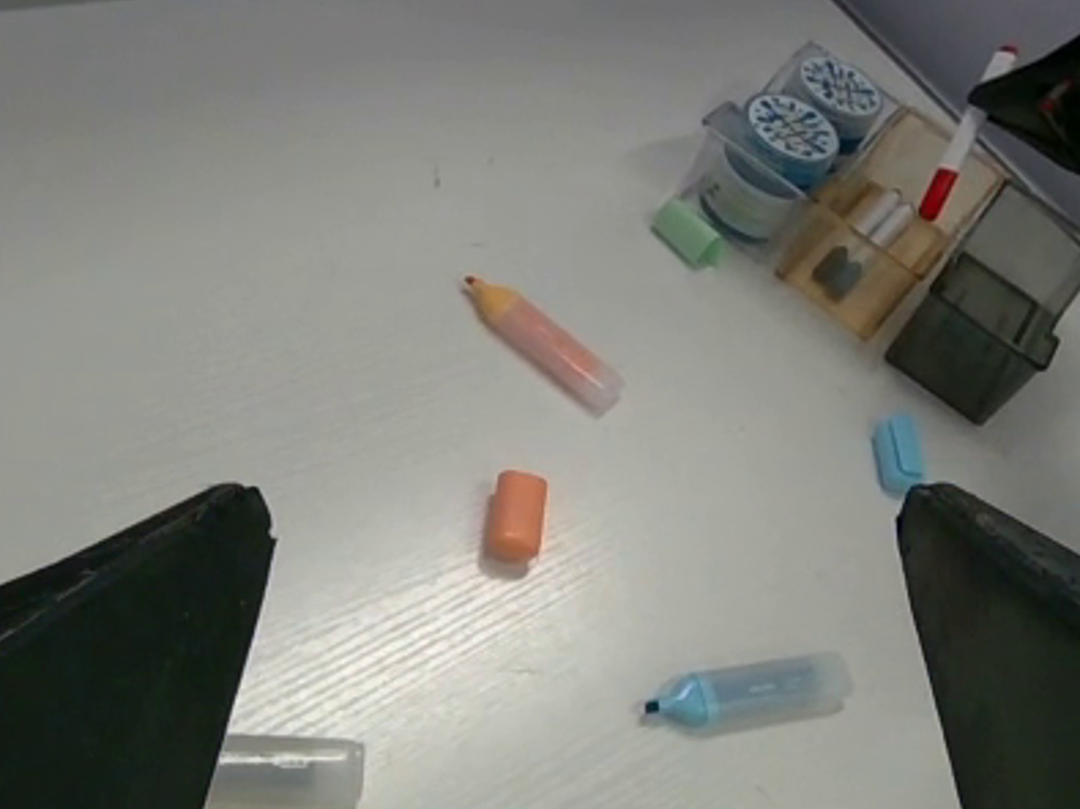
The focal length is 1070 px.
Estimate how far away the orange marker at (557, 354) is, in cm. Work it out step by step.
Actual size ≈ 10.3 cm
Endpoints: (466, 279), (614, 400)
Size in the image = √((614 - 466)² + (400 - 279)²) = 191 px
Distance from the camera = focal length × actual size / size in the image = 1070 × 10.3 / 191 = 57.7 cm
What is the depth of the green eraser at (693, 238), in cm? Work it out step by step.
Actual size ≈ 4.5 cm
Endpoints: (662, 207), (714, 259)
Size in the image = √((714 - 662)² + (259 - 207)²) = 74 px
Distance from the camera = focal length × actual size / size in the image = 1070 × 4.5 / 74 = 65.1 cm
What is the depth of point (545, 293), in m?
0.59
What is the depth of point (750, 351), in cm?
62.0
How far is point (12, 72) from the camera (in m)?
0.56
